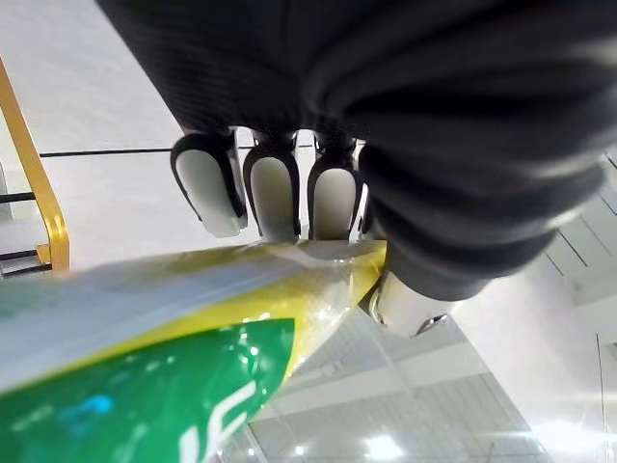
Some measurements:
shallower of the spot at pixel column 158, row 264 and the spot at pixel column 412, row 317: spot at pixel column 158, row 264
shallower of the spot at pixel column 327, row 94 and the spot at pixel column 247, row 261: spot at pixel column 327, row 94
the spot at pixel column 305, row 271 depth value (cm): 8.7
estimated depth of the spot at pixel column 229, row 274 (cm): 7.5
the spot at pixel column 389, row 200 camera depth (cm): 6.8
